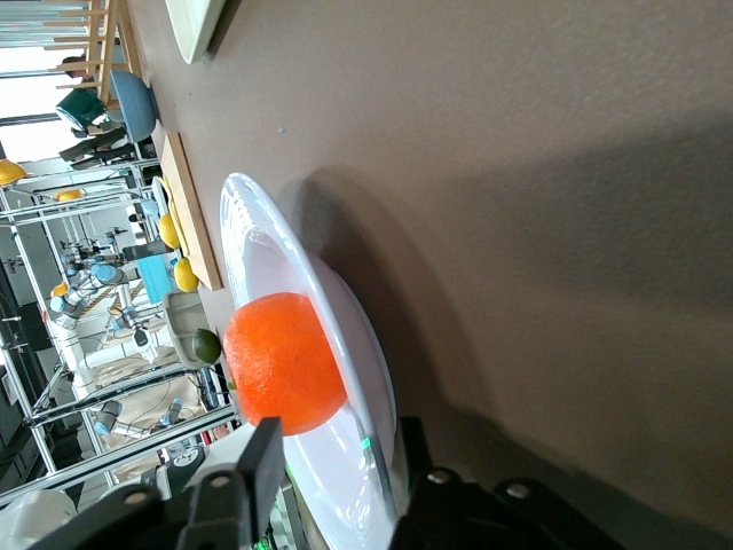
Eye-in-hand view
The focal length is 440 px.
Checking: how far is the surface at (x=219, y=116) from my camera right now? Report lengths in millimetres. Tell me briefly.
371 mm, roughly.
Checking: how far is the surface at (x=296, y=163) from my camera right now? Report lengths in millimetres. Tell me briefly.
237 mm, roughly.
Checking: how far is the surface at (x=614, y=417) from my camera right now? Report lengths in millimetres. Tell me briefly.
99 mm, roughly.
Checking: how far is the surface at (x=58, y=520) from my camera right now? Report lengths in millimetres. Tell me briefly.
624 mm, roughly.
Checking: how far is the surface at (x=340, y=476) from my camera right now? Report lengths in millimetres. Tell me briefly.
256 mm, roughly.
